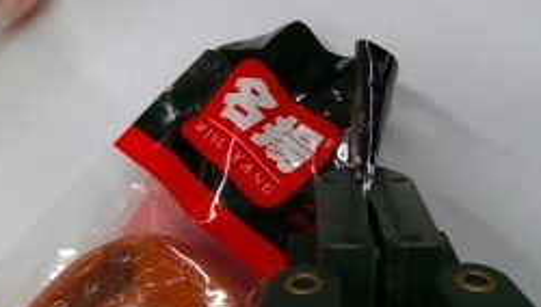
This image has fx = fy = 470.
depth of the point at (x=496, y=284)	6.5 centimeters
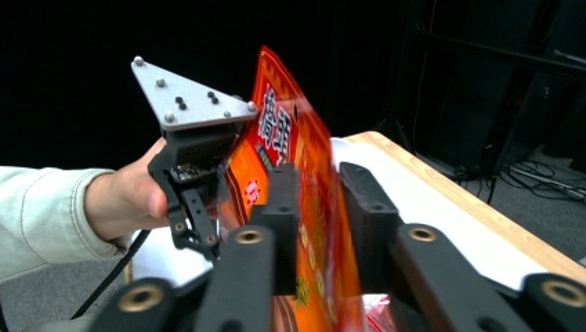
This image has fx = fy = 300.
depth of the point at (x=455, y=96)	156.0 centimeters
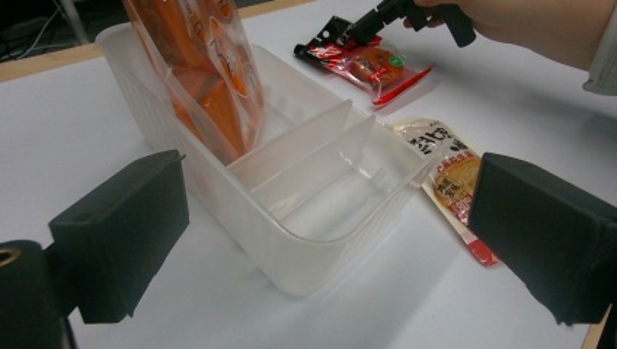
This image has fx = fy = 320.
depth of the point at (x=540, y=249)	7.1 centimeters
